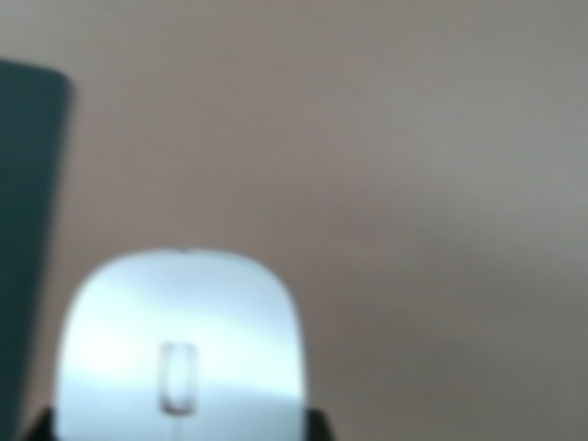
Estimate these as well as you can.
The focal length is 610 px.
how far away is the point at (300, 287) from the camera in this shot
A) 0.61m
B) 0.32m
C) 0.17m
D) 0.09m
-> B
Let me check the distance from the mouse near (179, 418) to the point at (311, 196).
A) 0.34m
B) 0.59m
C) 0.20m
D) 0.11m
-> C
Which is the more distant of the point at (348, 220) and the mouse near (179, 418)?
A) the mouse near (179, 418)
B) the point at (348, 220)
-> B
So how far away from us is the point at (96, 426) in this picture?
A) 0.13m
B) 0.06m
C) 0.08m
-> A
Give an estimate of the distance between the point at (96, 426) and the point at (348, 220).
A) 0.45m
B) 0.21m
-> B
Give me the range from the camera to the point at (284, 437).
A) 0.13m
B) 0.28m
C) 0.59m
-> A
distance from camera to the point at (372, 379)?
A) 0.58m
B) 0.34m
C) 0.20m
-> B
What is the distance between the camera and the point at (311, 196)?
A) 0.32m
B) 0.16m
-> A
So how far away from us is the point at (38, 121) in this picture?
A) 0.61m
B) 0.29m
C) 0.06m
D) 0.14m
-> B
